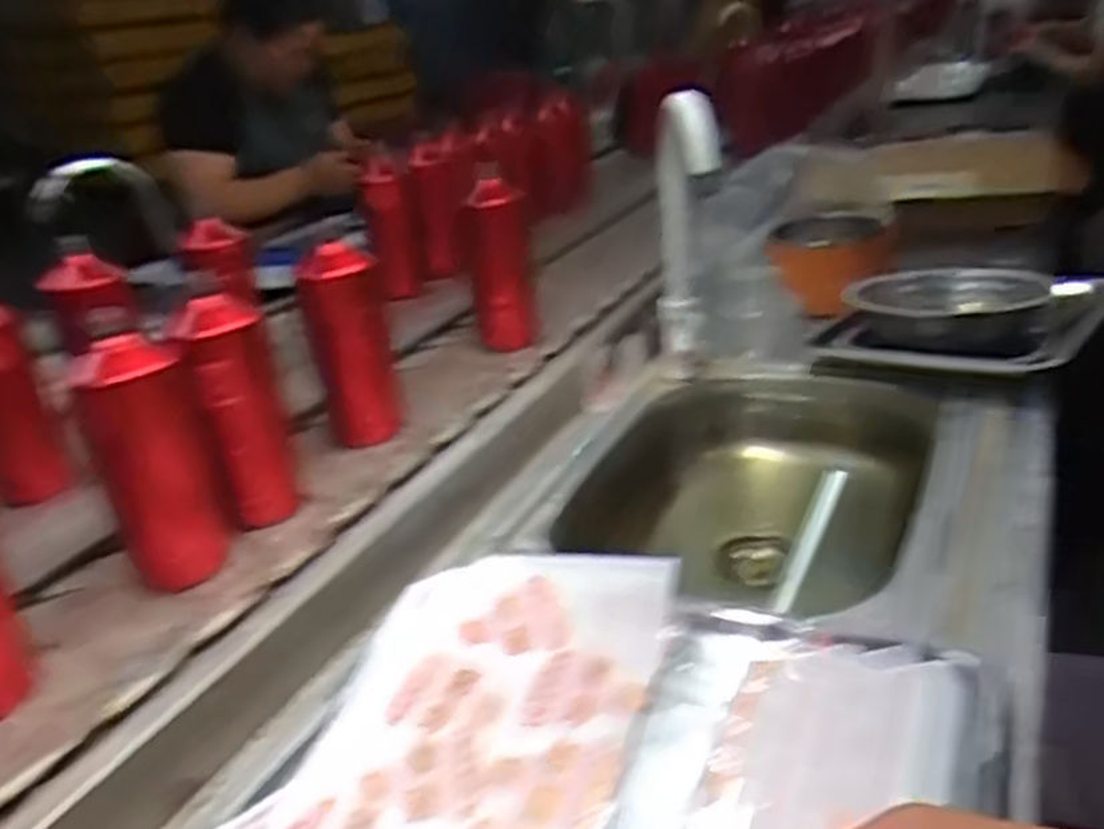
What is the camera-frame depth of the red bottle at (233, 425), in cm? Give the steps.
Edge pixels: (202, 294), (288, 518)
True size parallel to the image plane: about 20.0 cm
Size in pixels = sqrt((288 - 202)^2 + (518 - 294)^2) = 240 px
Focal length: about 900 px
Distance from the camera = focal length * true size / size in pixels = 900 * 20.0 / 240 = 75.0 cm
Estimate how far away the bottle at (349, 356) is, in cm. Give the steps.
Edge pixels: (330, 240), (369, 446)
True size parallel to the image plane: about 20.3 cm
Size in pixels = sqrt((369 - 330)^2 + (446 - 240)^2) = 210 px
Distance from the camera = focal length * true size / size in pixels = 900 * 20.3 / 210 = 87.0 cm
